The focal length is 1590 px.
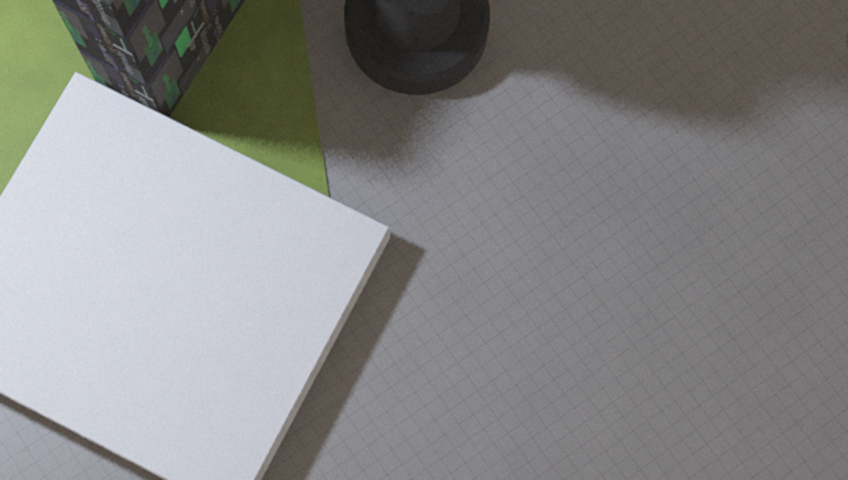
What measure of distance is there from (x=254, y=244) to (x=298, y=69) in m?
0.147

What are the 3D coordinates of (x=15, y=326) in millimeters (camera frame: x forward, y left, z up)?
(1092, 280, -59)

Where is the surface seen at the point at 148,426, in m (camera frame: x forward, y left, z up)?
(1.076, 0.186, -0.126)

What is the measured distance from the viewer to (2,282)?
1.100 metres

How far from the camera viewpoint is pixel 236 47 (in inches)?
46.41

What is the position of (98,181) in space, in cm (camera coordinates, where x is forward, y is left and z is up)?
(111.9, 22.9, 4.1)

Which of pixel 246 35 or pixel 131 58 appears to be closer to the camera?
pixel 131 58

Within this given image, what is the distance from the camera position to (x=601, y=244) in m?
1.146

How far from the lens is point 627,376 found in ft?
3.681

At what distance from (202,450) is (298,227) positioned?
0.167 meters

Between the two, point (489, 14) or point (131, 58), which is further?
point (489, 14)

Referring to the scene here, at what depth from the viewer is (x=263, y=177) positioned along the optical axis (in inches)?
44.15

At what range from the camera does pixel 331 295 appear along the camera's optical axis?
3.610ft

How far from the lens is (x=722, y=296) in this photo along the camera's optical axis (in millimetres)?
1137

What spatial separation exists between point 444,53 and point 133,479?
37.1 centimetres

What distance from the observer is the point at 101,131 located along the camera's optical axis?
112.9 cm

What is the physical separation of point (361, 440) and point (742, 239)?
1.014ft

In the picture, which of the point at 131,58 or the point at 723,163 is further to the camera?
the point at 723,163

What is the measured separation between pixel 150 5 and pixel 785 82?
0.473 meters

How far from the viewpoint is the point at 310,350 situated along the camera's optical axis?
1090 millimetres

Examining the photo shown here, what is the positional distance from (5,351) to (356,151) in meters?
0.285
